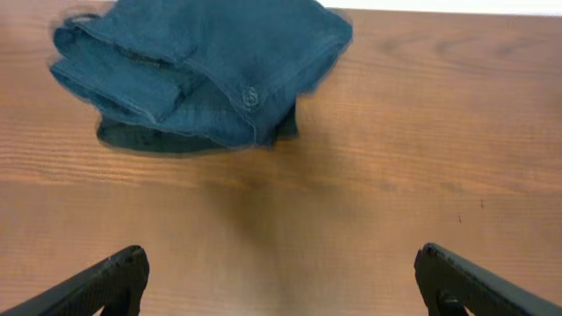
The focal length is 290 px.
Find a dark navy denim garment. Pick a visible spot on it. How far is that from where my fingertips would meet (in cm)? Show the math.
Where the fingertips would meet: at (280, 259), depth ~ 9.5 cm
Dark navy denim garment: at (191, 69), depth ~ 28.7 cm
Ahead = object depth - fingertip depth = 28.7 - 9.5 = 19.2 cm
Right of the fingertips ~ -9.1 cm
Down from the fingertips ~ -12.3 cm
Distance = sqrt(ahead**2 + right**2 + down**2) = sqrt(19.2**2 + (-9.1)**2 + (-12.3)**2) = 24.6 cm
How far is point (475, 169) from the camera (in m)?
0.378
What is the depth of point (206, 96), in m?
0.293
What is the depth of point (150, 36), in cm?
30.7
